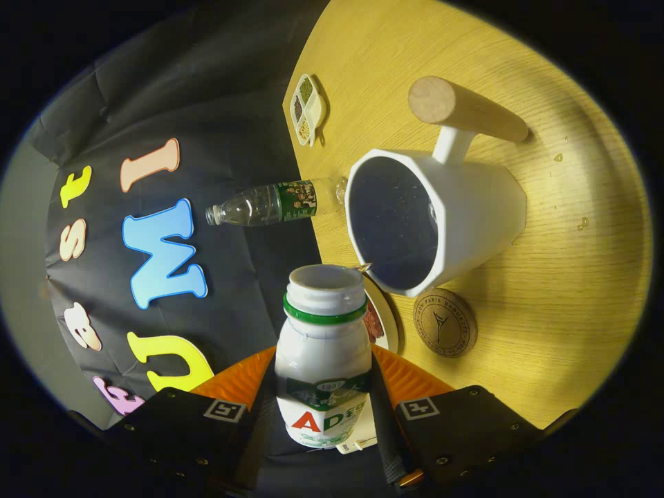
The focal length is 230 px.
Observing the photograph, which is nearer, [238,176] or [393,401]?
[393,401]

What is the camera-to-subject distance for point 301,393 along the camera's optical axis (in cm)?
9.5

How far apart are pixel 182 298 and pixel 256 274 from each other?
0.852ft

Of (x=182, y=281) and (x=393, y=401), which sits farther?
(x=182, y=281)

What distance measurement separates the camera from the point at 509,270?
0.460ft

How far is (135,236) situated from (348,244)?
718 millimetres

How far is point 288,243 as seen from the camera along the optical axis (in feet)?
2.20

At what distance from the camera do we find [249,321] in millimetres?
609

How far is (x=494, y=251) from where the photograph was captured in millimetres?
112

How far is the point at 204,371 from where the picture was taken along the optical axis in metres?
0.54

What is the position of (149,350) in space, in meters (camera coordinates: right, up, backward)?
(-0.615, -0.385, -0.501)

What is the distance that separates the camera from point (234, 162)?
67.3 centimetres

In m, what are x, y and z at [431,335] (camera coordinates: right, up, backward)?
(0.123, -0.120, -0.239)

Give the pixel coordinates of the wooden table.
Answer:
(568, 276)

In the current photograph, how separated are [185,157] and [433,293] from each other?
2.874ft

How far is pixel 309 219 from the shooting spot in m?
0.69

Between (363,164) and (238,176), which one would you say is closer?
(363,164)

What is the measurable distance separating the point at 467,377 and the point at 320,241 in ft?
1.56
